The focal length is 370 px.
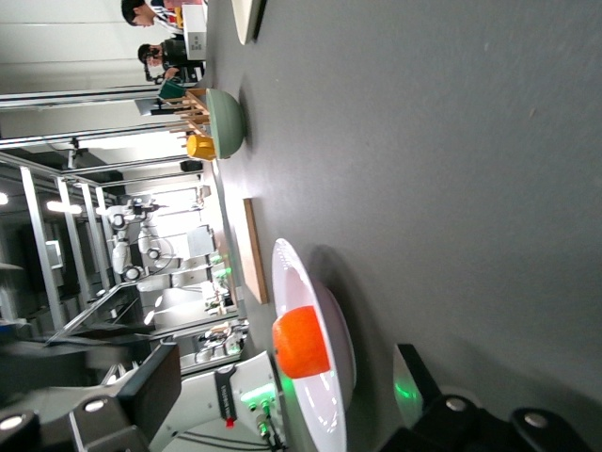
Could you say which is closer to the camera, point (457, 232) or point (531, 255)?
point (531, 255)

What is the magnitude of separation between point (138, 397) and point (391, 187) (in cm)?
15.9

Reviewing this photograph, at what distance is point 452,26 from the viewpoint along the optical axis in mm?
142

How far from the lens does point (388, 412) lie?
0.871 ft

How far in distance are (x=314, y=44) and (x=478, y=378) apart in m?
0.253

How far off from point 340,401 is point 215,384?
0.703 m

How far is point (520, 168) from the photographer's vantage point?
0.407 ft

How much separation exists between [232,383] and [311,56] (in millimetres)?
796

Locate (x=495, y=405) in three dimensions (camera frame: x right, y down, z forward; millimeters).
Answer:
(82, 77, 156)

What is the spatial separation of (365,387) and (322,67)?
0.260 meters

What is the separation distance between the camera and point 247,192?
800 millimetres

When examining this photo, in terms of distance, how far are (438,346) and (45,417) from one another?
0.283 metres

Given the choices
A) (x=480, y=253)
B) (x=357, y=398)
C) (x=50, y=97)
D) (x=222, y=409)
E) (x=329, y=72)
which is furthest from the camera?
(x=50, y=97)

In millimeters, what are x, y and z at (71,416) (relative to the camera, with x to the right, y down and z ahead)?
(-65, 53, 101)

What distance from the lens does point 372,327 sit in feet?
0.885

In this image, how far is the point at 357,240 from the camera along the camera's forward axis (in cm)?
26.9

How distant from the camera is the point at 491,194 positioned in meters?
0.139

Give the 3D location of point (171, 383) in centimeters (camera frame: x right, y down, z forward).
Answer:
(-5.2, 6.1, 14.2)

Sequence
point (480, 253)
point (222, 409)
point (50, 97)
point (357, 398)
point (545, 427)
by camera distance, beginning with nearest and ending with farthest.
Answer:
1. point (545, 427)
2. point (480, 253)
3. point (357, 398)
4. point (222, 409)
5. point (50, 97)

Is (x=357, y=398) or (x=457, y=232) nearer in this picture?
(x=457, y=232)

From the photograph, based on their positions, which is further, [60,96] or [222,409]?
[60,96]

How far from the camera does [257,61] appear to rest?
1.608 ft

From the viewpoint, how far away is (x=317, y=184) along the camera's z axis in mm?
336
